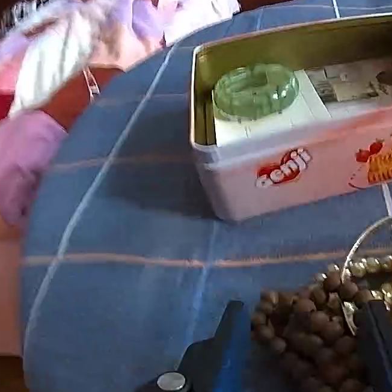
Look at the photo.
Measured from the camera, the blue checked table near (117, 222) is 21.0 cm away.
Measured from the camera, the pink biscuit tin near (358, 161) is 16.7 cm away.
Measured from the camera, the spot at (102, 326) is 15.9 cm away.
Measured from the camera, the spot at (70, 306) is 17.3 cm away.
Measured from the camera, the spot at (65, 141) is 30.8 cm away.
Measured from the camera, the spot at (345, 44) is 26.9 cm away.
